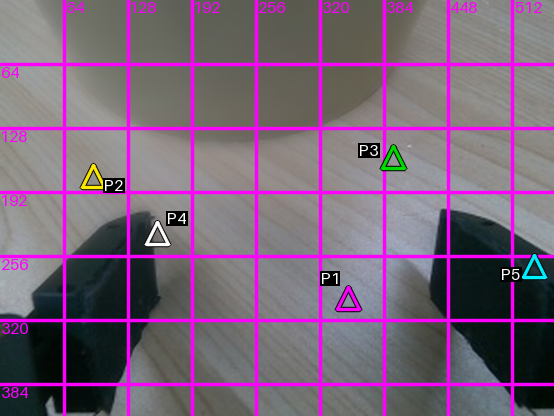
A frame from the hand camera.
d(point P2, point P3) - 4 in.
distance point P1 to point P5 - 2 in.
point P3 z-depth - 5 in.
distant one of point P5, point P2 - Point P2.
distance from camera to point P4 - 4 in.
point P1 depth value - 4 in.
